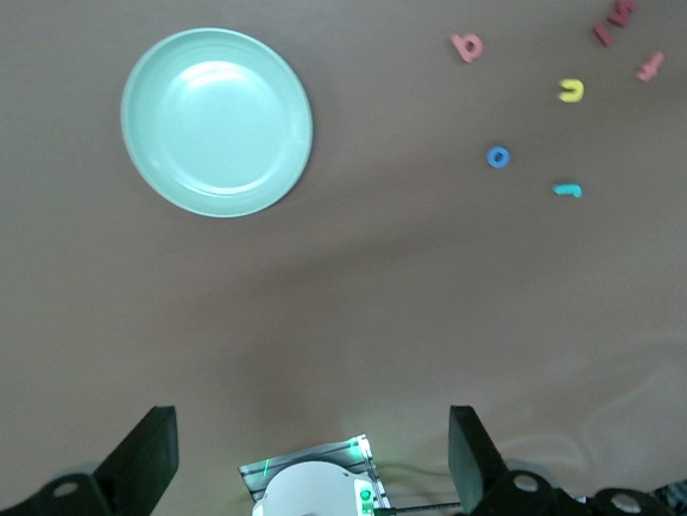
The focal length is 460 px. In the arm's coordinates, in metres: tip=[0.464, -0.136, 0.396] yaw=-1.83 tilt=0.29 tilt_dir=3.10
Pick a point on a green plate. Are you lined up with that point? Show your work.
Green plate: pixel (216, 124)
Where the gripper would land: (311, 171)
Offset right in the picture ≈ -0.102 m
Offset up in the picture ≈ 0.057 m
Picture right, in the arm's axes = (cos(yaw), sin(yaw)) = (cos(-1.83), sin(-1.83)) = (-0.256, -0.967)
Picture up, in the arm's axes = (-sin(yaw), cos(yaw)) = (0.967, -0.256)
Move = offset right × picture right + offset up × picture up = -0.102 × (-0.256, -0.967) + 0.057 × (0.967, -0.256) = (0.081, 0.084) m
Goal = tip + move = (0.464, -0.136) + (0.081, 0.084) = (0.545, -0.052) m
Length of the move = √(0.081² + 0.084²) = 0.117 m
Lined up (within 0.02 m)? 0.117 ≥ 0.02, so no
